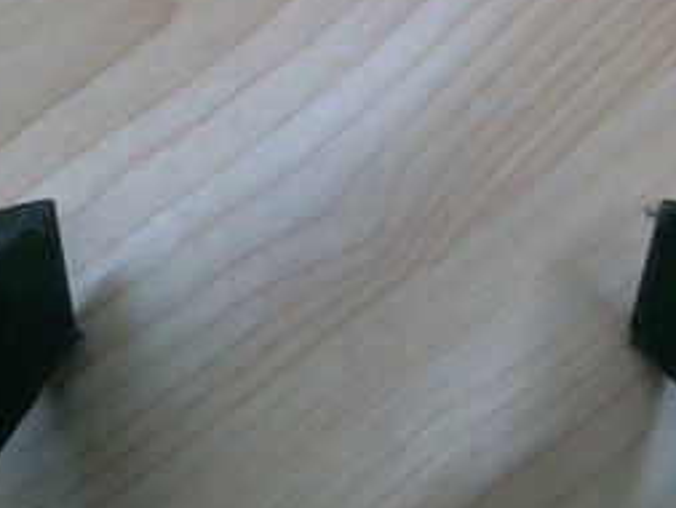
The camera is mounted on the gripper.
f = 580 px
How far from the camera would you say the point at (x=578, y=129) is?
11.2 cm
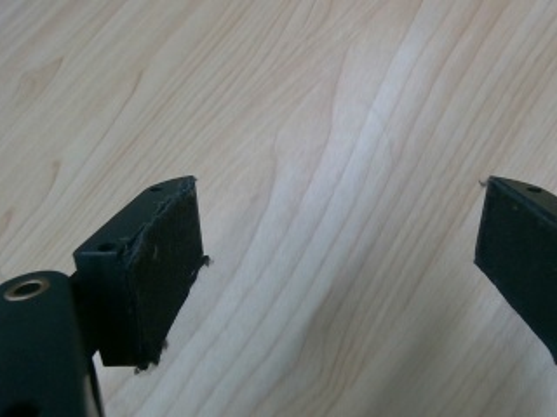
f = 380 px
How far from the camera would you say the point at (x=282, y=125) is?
17.1 cm
